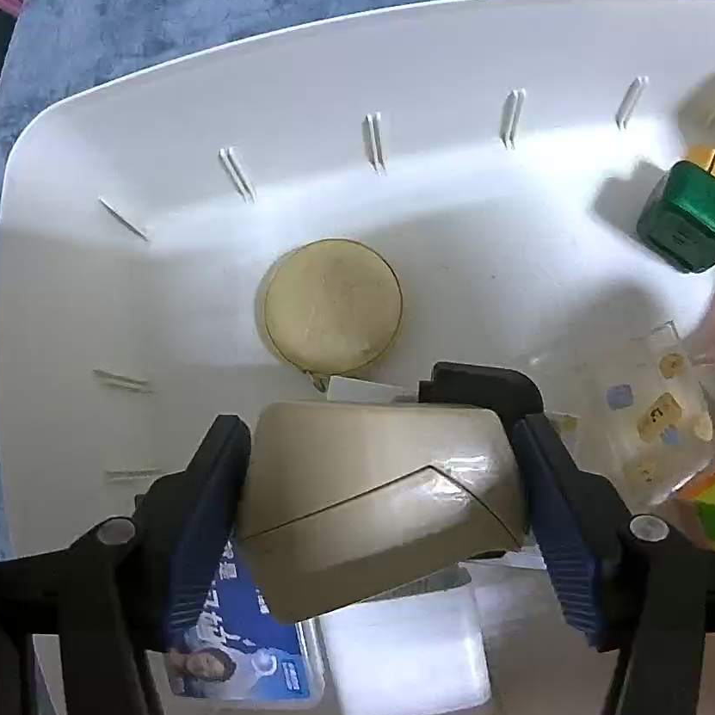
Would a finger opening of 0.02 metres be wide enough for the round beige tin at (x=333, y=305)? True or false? false
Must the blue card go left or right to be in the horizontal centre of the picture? right
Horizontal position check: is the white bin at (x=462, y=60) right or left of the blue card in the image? right
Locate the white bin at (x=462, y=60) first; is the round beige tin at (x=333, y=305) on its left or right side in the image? left
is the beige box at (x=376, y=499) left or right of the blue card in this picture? right
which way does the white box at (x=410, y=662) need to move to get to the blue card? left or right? left
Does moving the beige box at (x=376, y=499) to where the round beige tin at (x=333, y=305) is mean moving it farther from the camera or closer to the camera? farther
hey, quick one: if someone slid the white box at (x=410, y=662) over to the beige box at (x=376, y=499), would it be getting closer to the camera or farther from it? closer
